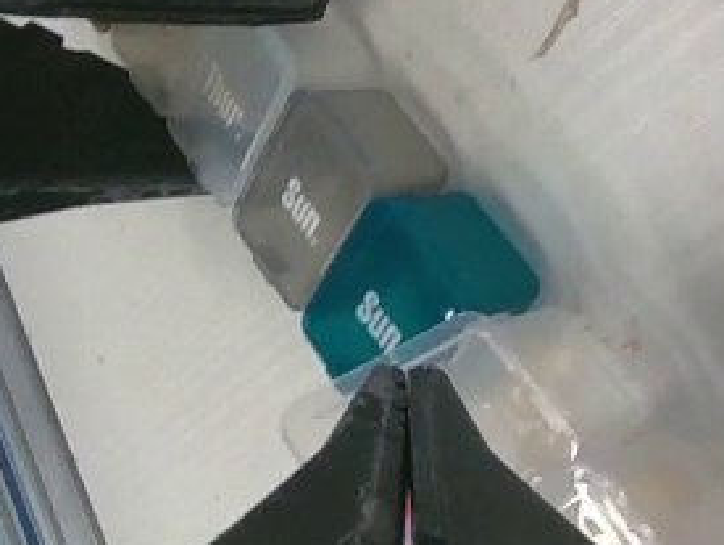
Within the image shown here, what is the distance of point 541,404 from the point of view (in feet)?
0.615

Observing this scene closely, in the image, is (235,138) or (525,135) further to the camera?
(235,138)

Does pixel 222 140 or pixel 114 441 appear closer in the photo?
pixel 222 140

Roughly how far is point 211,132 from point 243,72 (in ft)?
0.048

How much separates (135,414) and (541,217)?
165 mm

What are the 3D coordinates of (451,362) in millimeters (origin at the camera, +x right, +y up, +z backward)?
(16, -16, -186)

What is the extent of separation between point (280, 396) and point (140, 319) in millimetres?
64

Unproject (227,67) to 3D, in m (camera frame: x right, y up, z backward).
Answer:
(-0.028, 0.043, -0.216)

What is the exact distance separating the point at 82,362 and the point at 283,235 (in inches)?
5.74

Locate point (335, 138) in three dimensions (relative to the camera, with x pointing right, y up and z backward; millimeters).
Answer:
(-5, 25, -194)

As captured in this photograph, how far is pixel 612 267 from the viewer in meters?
0.175

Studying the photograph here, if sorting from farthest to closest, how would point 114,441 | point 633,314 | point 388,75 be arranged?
point 114,441 > point 388,75 > point 633,314

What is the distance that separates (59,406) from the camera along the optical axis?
1.127 feet

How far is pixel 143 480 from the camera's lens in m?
0.308

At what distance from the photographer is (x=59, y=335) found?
0.335 metres

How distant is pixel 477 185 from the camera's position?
0.194m

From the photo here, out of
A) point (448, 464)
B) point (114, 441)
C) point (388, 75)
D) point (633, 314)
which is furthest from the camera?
point (114, 441)

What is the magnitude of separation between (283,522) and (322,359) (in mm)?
108

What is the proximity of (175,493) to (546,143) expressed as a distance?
0.168 meters

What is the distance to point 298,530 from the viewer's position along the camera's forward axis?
0.290 feet

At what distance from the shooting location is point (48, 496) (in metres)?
0.371

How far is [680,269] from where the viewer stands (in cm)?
16.5

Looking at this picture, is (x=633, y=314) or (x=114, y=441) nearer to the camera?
(x=633, y=314)
